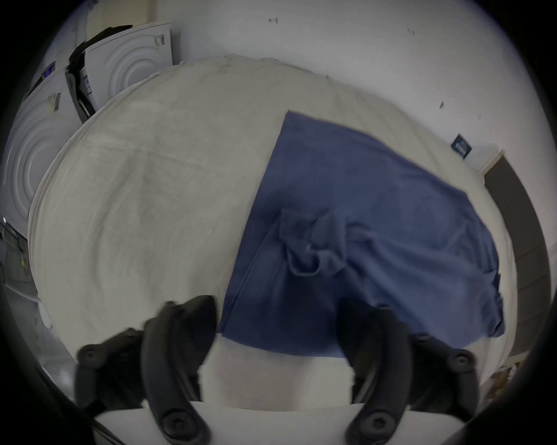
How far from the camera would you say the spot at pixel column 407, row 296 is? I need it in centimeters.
It's about 12.7 cm away.

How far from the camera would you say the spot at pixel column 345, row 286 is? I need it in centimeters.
It's about 12.7 cm away.

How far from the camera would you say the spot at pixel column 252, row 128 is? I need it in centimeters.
It's about 20.5 cm away.

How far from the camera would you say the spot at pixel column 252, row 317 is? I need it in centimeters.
It's about 10.9 cm away.

